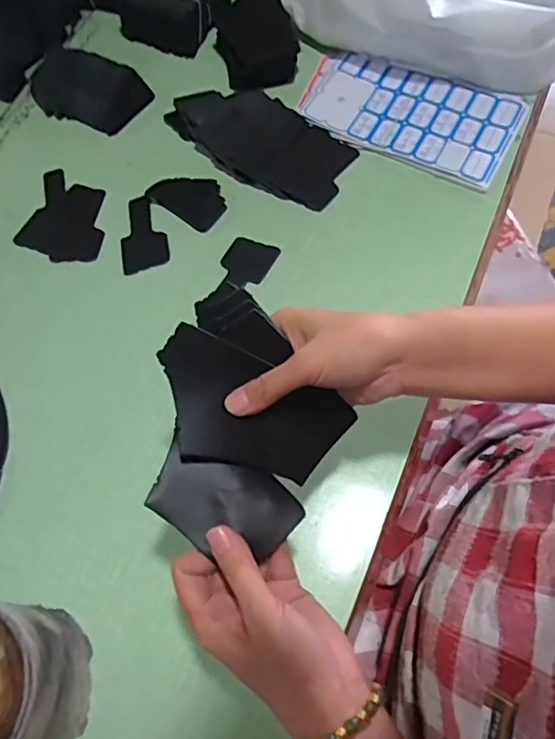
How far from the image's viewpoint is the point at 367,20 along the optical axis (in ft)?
1.874

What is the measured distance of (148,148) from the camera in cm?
60.7

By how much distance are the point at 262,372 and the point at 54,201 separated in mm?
347

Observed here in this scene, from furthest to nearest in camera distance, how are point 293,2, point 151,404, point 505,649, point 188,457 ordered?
point 293,2 > point 151,404 > point 188,457 > point 505,649

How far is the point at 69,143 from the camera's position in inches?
24.04

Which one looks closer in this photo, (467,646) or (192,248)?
(467,646)

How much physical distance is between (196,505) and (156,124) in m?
0.436

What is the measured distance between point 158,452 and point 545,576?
0.310 m

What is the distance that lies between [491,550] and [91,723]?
29.8 cm

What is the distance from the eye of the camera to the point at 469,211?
556 mm

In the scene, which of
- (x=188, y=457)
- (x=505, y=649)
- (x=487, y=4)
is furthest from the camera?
(x=487, y=4)

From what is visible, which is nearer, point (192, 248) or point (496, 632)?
point (496, 632)

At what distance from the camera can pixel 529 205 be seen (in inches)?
57.77

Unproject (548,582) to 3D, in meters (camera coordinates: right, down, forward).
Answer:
(0.111, 0.087, 0.240)

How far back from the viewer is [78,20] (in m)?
0.697

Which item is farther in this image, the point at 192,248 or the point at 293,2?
the point at 293,2

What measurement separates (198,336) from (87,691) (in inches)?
10.22

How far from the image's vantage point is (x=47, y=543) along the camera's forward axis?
0.452 metres

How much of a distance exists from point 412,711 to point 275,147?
495 mm

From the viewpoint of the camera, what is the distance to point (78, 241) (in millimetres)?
564

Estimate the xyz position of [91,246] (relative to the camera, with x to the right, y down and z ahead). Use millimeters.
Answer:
(-179, -119, 562)

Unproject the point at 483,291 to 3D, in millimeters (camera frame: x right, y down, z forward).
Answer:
(335, -126, 946)

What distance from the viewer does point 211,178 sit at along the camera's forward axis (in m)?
0.579
